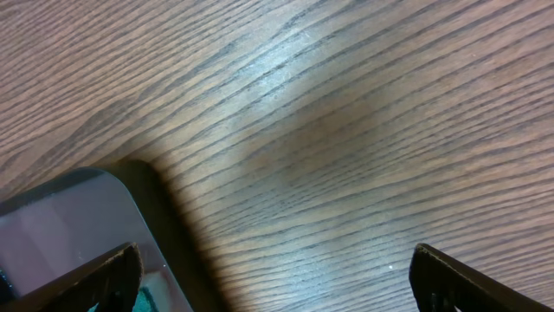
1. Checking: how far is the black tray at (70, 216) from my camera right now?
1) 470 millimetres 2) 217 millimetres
2)
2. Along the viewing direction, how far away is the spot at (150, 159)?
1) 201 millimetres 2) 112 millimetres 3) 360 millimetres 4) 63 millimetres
1)
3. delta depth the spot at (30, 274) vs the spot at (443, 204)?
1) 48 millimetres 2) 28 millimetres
1)
